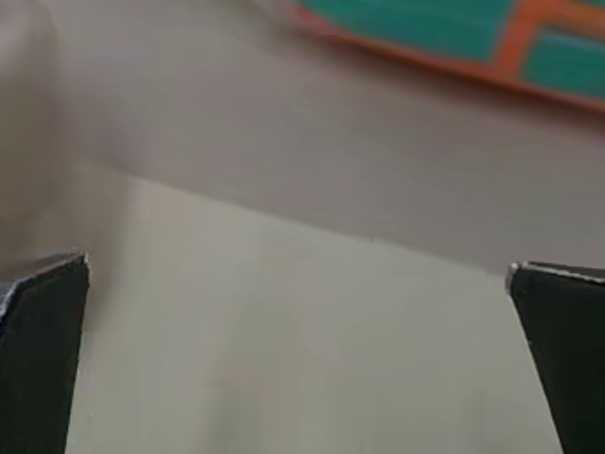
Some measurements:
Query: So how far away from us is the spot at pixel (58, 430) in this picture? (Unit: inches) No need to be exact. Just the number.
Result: 3
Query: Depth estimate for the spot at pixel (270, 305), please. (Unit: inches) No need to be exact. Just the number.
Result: 8
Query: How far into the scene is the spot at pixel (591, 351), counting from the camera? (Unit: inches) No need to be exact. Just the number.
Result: 3
